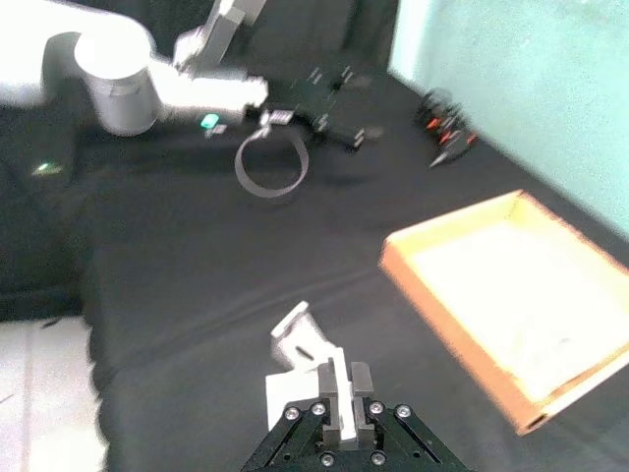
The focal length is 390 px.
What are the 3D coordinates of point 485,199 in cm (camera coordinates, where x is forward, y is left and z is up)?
(52.1, -23.1, 5.1)

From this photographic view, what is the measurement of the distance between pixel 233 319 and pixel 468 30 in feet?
3.09

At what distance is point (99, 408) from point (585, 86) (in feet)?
3.01

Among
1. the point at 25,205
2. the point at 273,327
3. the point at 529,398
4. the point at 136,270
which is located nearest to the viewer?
the point at 529,398

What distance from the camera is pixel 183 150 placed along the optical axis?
0.52 metres

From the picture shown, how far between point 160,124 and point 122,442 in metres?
0.44

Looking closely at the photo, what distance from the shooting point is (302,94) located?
414 millimetres

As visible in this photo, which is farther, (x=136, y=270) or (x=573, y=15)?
(x=573, y=15)

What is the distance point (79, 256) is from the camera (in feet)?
1.32

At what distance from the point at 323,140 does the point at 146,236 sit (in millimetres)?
216

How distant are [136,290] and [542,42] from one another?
0.89 meters

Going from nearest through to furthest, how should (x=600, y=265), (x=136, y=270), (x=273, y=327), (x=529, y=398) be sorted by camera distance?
(x=529, y=398), (x=273, y=327), (x=136, y=270), (x=600, y=265)

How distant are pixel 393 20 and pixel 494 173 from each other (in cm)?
62.4

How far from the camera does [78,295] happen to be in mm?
1132

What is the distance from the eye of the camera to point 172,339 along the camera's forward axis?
331 mm

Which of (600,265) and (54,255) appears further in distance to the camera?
(54,255)

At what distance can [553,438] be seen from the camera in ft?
0.99

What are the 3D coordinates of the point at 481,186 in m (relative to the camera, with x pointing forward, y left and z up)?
(0.540, -0.234, 0.071)

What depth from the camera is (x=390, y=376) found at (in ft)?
1.07

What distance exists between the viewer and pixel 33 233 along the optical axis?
0.96 meters

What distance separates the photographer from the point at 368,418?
13.5 cm

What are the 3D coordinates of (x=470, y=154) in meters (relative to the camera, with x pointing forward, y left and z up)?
(0.598, -0.242, 0.127)
